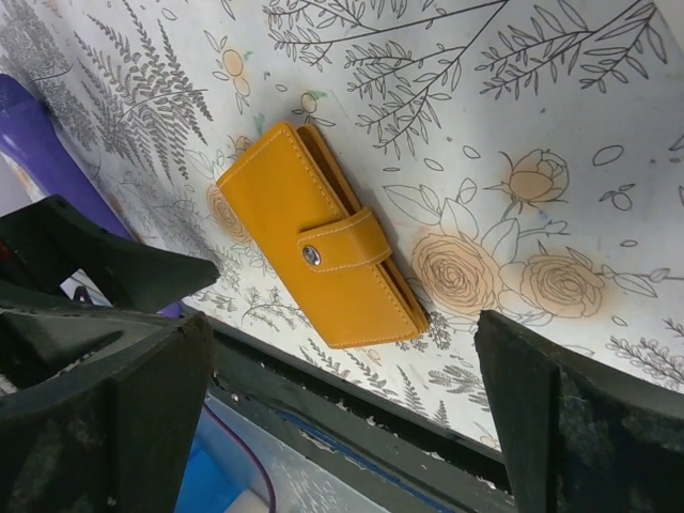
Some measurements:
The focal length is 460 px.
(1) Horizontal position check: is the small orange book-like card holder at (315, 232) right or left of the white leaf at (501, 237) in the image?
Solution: left
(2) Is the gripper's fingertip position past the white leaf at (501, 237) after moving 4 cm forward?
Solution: yes
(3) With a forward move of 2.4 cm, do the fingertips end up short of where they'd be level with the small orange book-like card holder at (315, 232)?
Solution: yes
